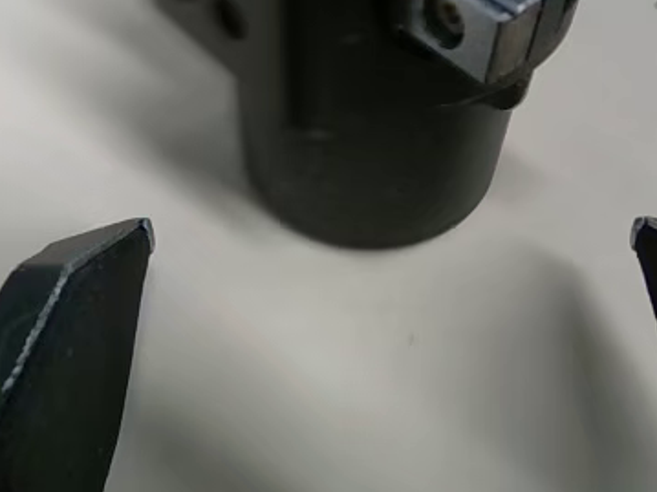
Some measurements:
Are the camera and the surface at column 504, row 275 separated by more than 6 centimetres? Yes.
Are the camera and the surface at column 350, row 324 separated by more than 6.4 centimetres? Yes.
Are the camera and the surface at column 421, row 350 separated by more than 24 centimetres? No.
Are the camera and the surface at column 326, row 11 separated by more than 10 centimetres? No.
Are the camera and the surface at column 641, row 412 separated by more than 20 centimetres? No.
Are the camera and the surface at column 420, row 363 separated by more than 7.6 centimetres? Yes.
